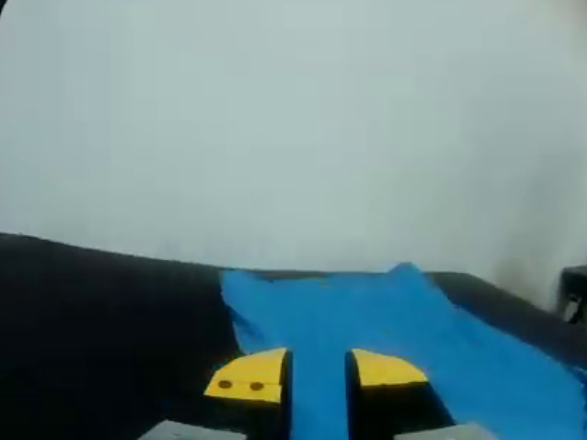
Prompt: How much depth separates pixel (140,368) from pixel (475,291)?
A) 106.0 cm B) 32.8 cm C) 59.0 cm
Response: B) 32.8 cm

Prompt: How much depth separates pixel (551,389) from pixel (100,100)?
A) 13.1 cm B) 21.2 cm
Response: B) 21.2 cm

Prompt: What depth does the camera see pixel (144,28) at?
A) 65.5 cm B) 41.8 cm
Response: B) 41.8 cm

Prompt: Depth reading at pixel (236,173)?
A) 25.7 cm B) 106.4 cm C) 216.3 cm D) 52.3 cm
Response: D) 52.3 cm

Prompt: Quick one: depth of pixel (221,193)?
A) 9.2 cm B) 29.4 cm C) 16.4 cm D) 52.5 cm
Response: D) 52.5 cm

